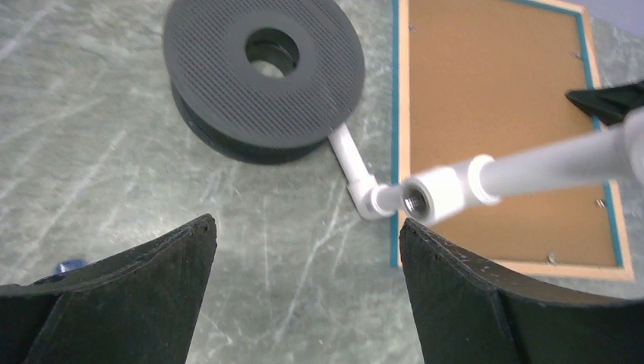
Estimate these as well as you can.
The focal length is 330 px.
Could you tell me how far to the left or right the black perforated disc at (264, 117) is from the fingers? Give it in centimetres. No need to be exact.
5 centimetres left
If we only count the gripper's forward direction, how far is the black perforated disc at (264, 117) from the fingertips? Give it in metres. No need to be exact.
Around 0.16 metres
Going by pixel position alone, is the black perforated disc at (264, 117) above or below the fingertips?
Above
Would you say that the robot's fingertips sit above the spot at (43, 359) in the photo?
Yes
